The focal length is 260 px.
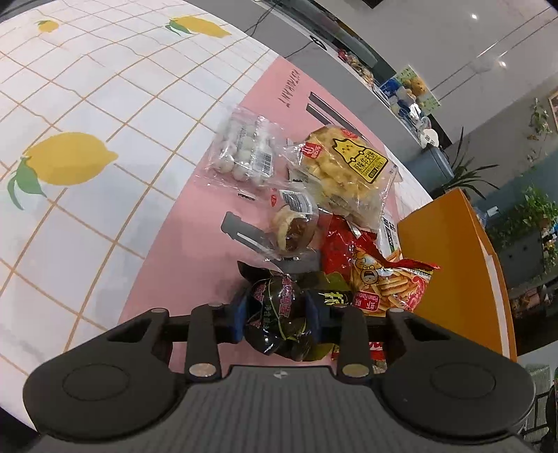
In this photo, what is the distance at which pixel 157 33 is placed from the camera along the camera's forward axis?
23.1 centimetres

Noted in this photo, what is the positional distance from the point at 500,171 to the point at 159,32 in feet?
8.27

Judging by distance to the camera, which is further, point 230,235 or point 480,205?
point 480,205

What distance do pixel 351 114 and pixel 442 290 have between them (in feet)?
1.23

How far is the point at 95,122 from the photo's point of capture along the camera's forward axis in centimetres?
14.7

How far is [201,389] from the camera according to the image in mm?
53

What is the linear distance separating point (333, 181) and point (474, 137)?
2.07m

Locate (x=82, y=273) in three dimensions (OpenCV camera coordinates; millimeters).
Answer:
(-109, 22, 112)

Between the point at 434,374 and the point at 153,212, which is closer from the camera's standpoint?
the point at 434,374

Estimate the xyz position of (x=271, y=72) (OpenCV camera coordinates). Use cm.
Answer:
(-1.3, -24.6, 34.6)

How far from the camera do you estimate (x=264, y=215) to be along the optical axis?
210mm

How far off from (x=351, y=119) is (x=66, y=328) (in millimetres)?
505

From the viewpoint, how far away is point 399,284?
0.17 m

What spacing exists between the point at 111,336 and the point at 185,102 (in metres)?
0.22

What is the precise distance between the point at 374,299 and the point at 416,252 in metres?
0.18

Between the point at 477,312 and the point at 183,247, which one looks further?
the point at 477,312

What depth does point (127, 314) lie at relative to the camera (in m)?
0.12

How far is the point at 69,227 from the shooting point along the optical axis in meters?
0.12

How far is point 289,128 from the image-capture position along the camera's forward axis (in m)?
0.30

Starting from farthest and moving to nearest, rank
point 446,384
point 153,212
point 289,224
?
point 289,224 > point 153,212 > point 446,384

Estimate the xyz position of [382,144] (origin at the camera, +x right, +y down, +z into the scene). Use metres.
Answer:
(0.218, -0.190, 0.505)

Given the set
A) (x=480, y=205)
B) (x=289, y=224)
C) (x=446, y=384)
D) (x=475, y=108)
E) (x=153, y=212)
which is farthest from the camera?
(x=480, y=205)

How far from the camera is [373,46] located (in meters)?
1.23
